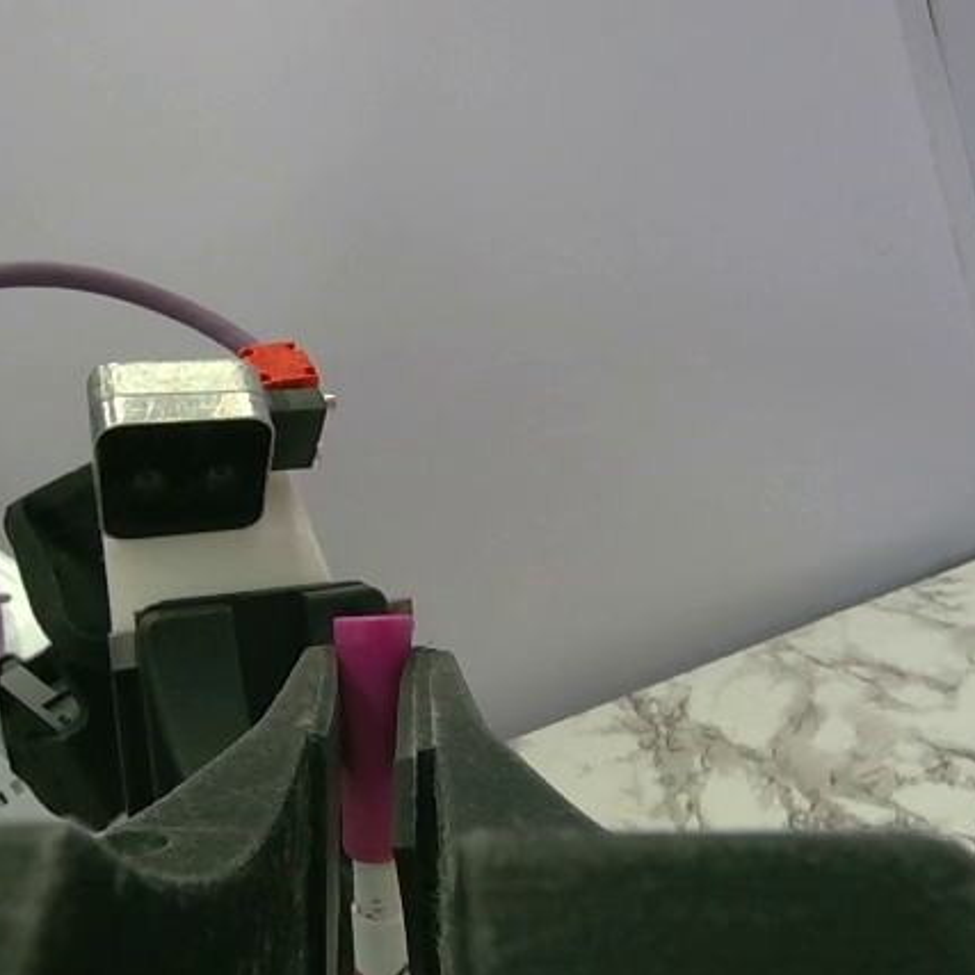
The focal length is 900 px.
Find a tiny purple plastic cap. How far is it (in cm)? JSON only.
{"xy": [375, 645], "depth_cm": 13.7}
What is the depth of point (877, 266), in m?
0.753
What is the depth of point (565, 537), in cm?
78.0
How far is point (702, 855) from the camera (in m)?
0.034
